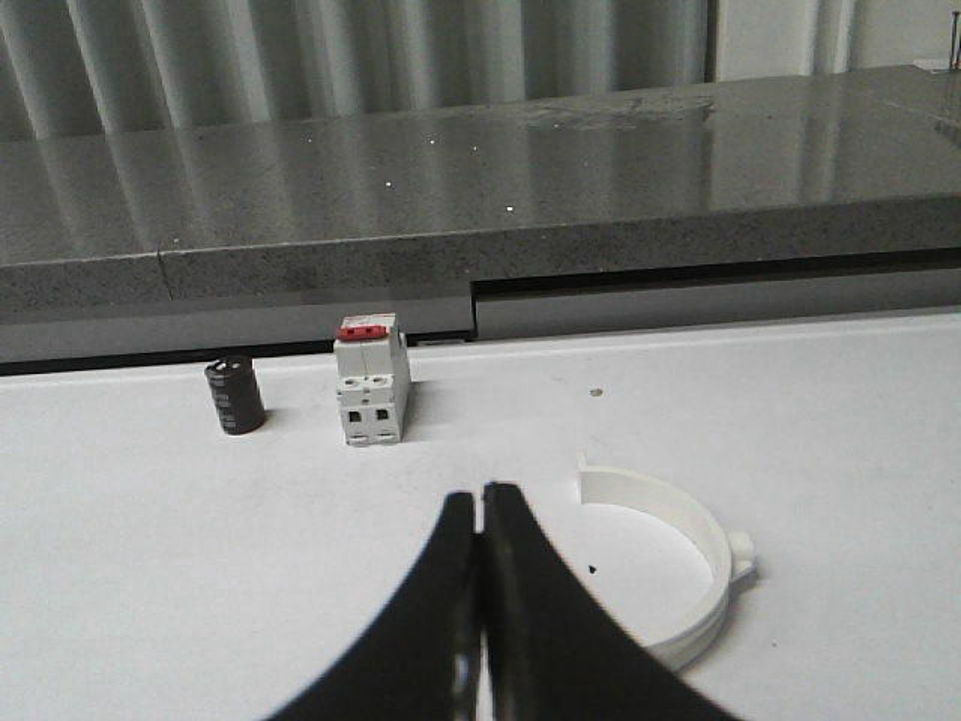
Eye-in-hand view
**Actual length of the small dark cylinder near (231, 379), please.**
End to end, the small dark cylinder near (231, 379) spans about 5.2 centimeters.

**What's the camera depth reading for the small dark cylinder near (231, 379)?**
The depth at the small dark cylinder near (231, 379) is 48.1 centimeters.

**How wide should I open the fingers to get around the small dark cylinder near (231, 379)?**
The width of the small dark cylinder near (231, 379) is 2.8 centimeters.

